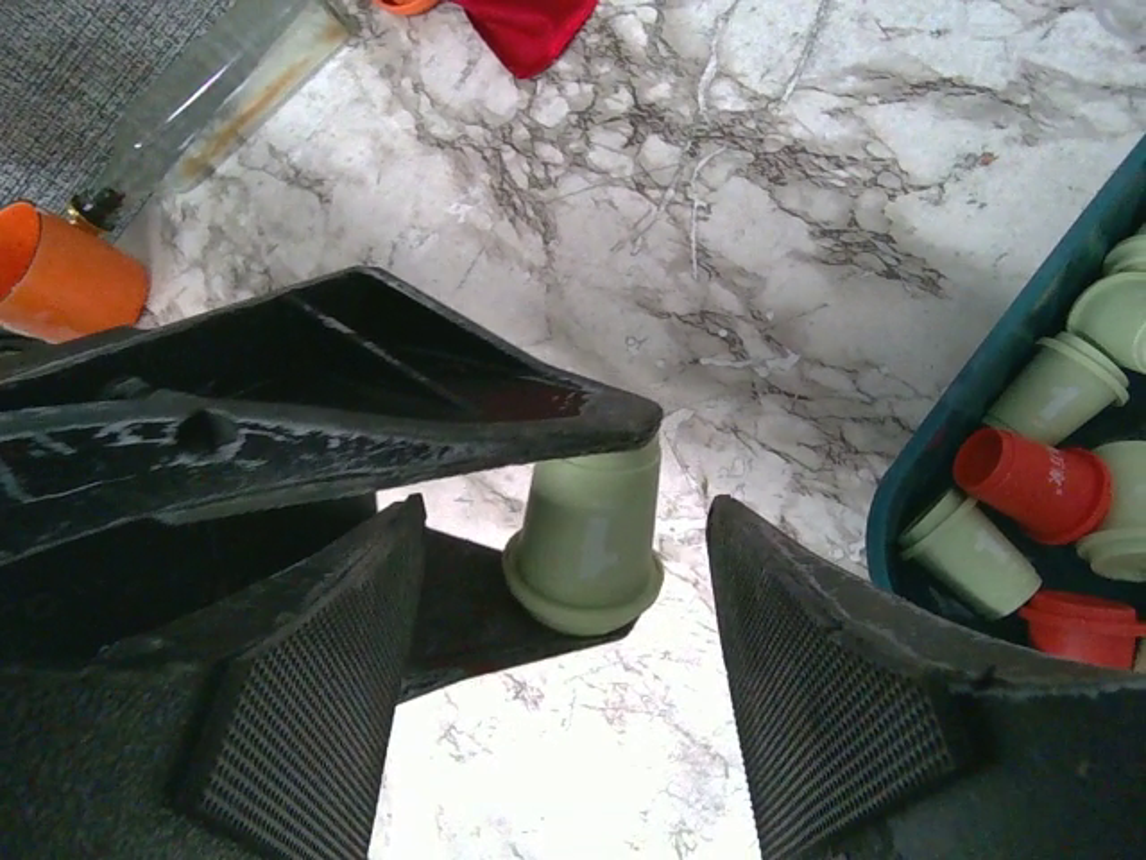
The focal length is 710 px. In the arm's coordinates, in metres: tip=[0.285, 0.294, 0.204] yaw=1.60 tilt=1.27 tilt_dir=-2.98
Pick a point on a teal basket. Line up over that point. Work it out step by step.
Teal basket: pixel (917, 475)
Where the gripper would land: (549, 519)
Error right in the image: about 0.081 m
Error up in the image: about 0.039 m
Image right, in the arm's axes = (cos(yaw), sin(yaw)) = (cos(1.60), sin(1.60)) = (-0.029, 1.000)
Image up, in the arm's axes = (-sin(yaw), cos(yaw)) = (-1.000, -0.029)
Move = error right * image right + error up * image up = 0.081 * (-0.029, 1.000) + 0.039 * (-1.000, -0.029) = (-0.041, 0.080) m
Target = tip + move = (0.285, 0.294) + (-0.041, 0.080) = (0.244, 0.374) m
Length of the move = sqrt((-0.041)^2 + 0.080^2) = 0.090 m
Lined up before the move (within 0.02 m)? 0.090 >= 0.02, so no
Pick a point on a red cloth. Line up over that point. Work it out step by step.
Red cloth: pixel (527, 34)
Where the gripper would land: (549, 519)
Error right in the image: about -0.094 m
Error up in the image: about 0.361 m
Image right, in the arm's axes = (cos(yaw), sin(yaw)) = (cos(1.60), sin(1.60)) = (-0.029, 1.000)
Image up, in the arm's axes = (-sin(yaw), cos(yaw)) = (-1.000, -0.029)
Move = error right * image right + error up * image up = -0.094 * (-0.029, 1.000) + 0.361 * (-1.000, -0.029) = (-0.358, -0.104) m
Target = tip + move = (0.285, 0.294) + (-0.358, -0.104) = (-0.073, 0.190) m
Length of the move = sqrt((-0.358)^2 + (-0.104)^2) = 0.373 m
Lined up before the move (within 0.02 m)? 0.373 >= 0.02, so no
